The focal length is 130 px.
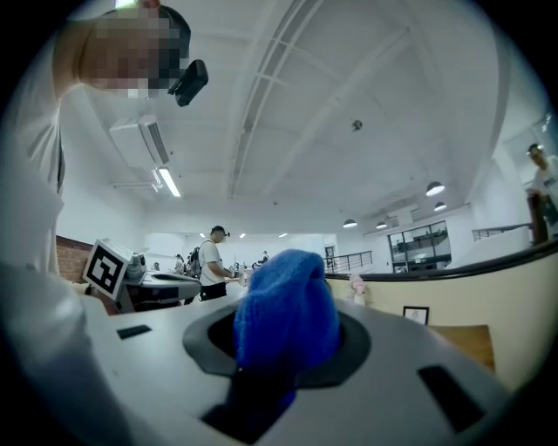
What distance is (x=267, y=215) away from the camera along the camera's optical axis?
4.49m

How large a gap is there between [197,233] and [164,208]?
1408mm

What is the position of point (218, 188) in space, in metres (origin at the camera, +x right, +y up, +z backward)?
(-1.908, 1.109, -3.754)

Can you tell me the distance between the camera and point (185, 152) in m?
2.22

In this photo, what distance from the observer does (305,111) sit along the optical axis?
190.2cm

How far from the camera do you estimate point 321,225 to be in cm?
507.2

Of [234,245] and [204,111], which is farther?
[234,245]

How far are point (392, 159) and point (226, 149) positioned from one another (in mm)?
4221

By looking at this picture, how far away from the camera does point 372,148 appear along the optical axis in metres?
2.55

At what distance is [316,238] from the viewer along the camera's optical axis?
617.2 centimetres

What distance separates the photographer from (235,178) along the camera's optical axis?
3.39 meters

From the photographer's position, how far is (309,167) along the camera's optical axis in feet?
11.01

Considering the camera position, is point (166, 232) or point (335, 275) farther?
point (166, 232)

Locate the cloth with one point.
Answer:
(287, 314)

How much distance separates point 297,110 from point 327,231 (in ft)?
13.98

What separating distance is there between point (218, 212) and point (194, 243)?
151.8 centimetres

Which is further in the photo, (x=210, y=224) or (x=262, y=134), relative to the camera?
(x=210, y=224)

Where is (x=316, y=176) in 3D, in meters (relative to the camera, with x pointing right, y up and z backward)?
(1.087, 1.439, -3.718)
